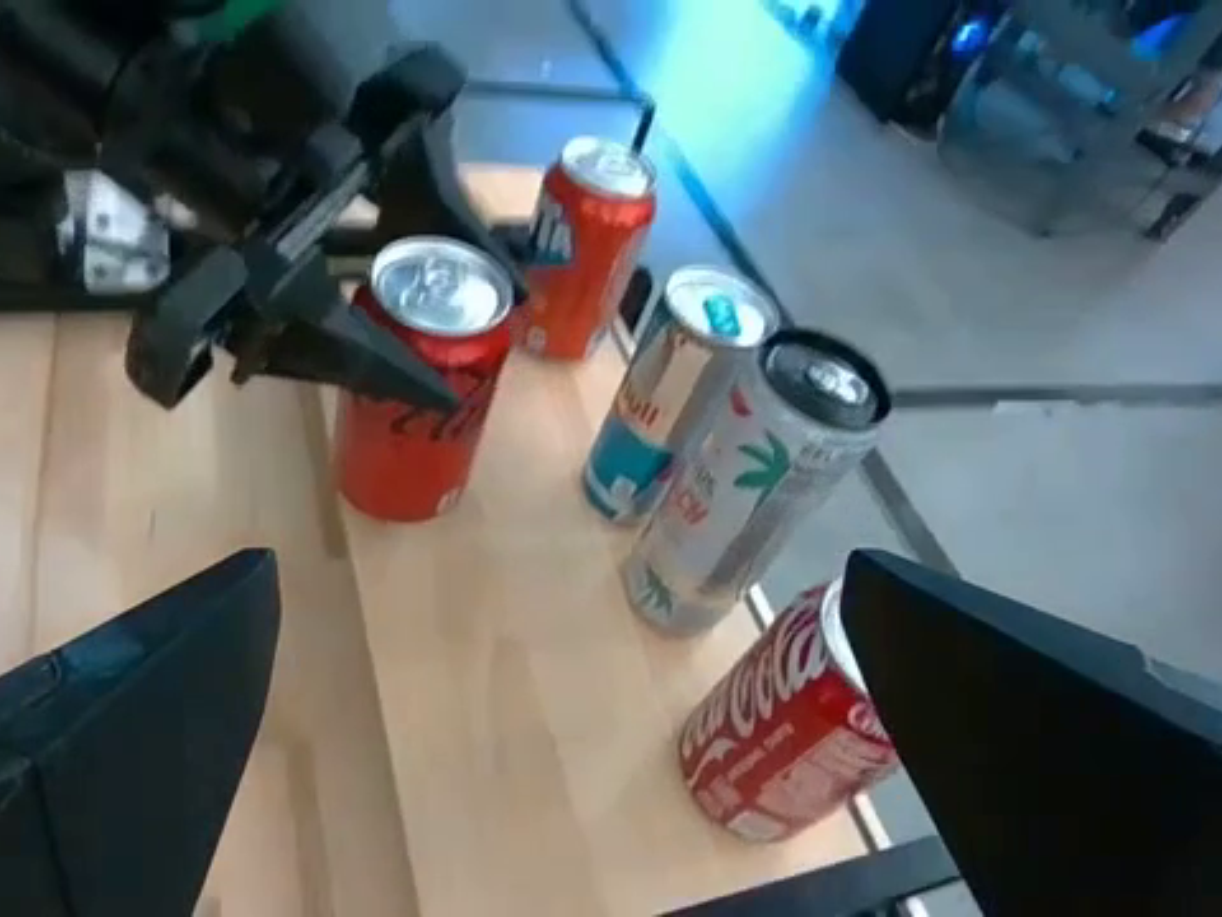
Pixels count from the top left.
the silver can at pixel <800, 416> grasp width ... 48 mm
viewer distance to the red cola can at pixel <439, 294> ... 317 mm
